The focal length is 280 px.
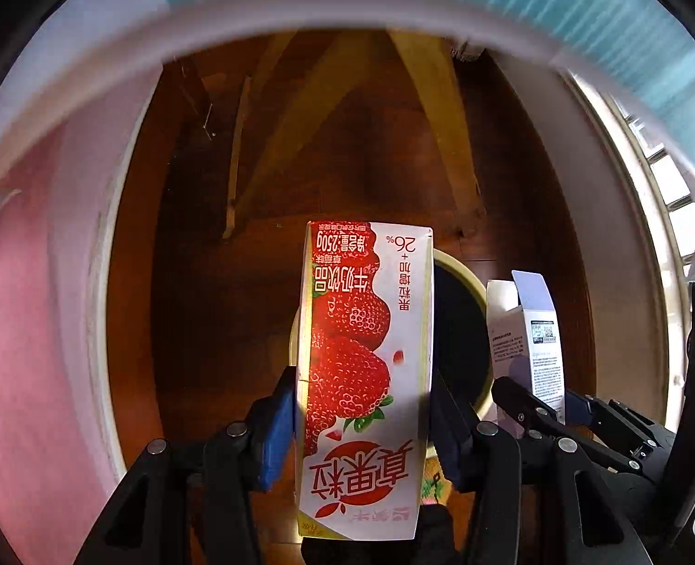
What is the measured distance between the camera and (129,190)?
0.29 metres

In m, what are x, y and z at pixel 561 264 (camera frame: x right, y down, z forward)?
(0.553, -0.059, 0.586)

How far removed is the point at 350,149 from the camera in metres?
0.57

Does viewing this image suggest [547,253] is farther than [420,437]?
Yes

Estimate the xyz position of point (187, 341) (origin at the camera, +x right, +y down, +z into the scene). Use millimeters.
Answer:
(-311, 106, 476)

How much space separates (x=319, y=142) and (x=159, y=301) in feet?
1.54

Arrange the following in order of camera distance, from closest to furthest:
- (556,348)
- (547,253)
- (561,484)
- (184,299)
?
(561,484) < (556,348) < (184,299) < (547,253)

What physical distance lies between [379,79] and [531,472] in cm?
84.8

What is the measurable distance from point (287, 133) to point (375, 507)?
0.32 m

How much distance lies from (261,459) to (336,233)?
3.38 inches

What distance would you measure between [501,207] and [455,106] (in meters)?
0.47

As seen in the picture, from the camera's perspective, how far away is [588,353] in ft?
1.67

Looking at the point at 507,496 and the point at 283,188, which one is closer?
the point at 507,496

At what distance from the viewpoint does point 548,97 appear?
20.62 inches

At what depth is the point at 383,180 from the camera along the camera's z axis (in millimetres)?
567

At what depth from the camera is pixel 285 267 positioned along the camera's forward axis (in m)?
0.52

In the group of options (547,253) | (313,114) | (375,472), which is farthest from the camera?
(547,253)

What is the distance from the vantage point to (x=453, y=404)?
0.290 feet

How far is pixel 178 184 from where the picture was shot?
0.54 meters

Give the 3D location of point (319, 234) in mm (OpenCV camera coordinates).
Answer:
(-11, -20, 113)

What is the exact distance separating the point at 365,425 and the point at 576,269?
2.472 feet

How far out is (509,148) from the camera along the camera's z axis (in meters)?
0.64

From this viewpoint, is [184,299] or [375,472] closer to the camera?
[375,472]
